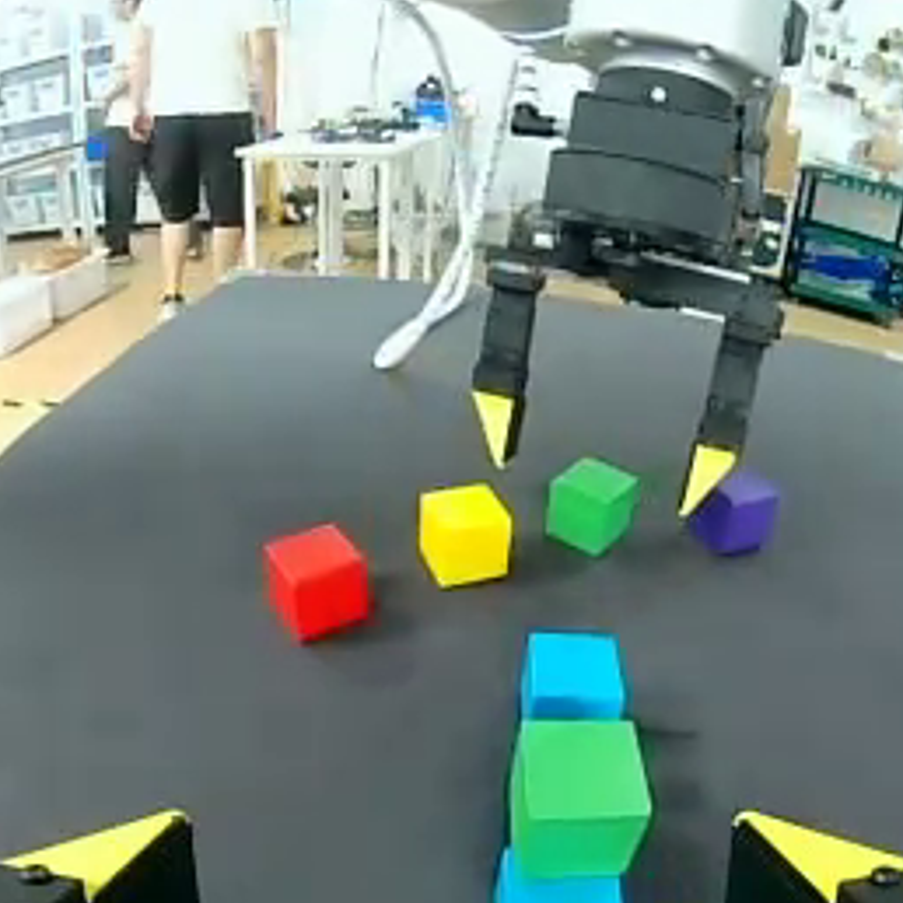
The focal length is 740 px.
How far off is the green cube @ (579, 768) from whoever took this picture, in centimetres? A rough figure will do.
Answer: 17 centimetres.
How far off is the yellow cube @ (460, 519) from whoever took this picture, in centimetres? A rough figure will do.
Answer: 31 centimetres.
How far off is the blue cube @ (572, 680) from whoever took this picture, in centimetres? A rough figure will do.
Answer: 24 centimetres.
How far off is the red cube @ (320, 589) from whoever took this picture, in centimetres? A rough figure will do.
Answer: 27 centimetres.
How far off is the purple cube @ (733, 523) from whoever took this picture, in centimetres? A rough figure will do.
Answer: 34 centimetres.
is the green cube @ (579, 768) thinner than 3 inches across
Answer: Yes.
